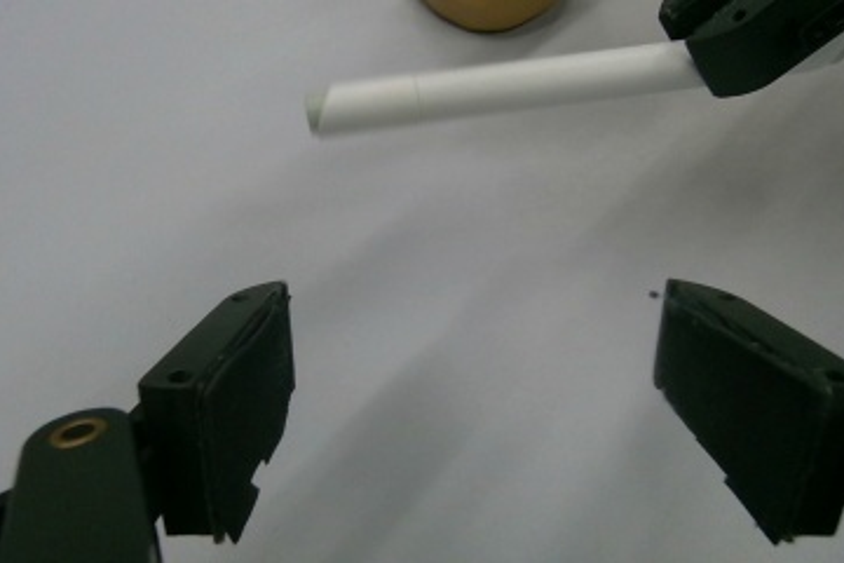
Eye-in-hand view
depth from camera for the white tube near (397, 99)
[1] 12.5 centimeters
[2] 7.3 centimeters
1
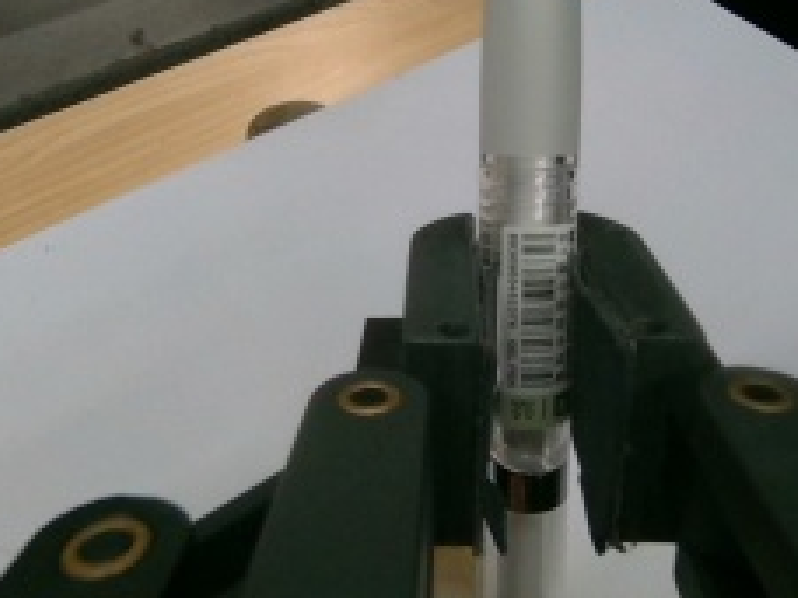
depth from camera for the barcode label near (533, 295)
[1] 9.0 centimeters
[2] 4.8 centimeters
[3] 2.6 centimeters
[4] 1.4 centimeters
1
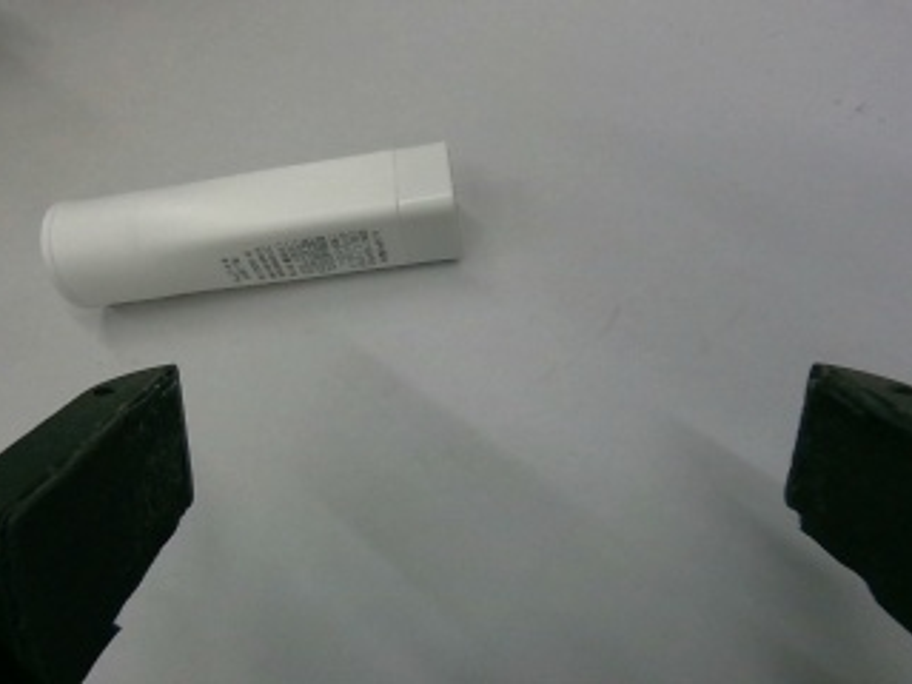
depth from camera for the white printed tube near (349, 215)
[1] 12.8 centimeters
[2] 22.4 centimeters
1
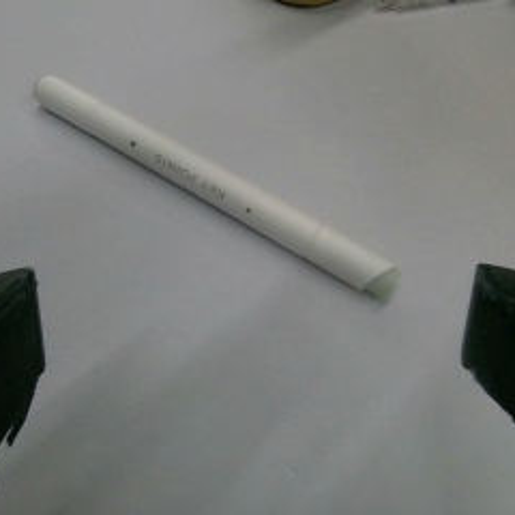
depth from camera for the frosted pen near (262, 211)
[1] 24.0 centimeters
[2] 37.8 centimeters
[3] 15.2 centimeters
3
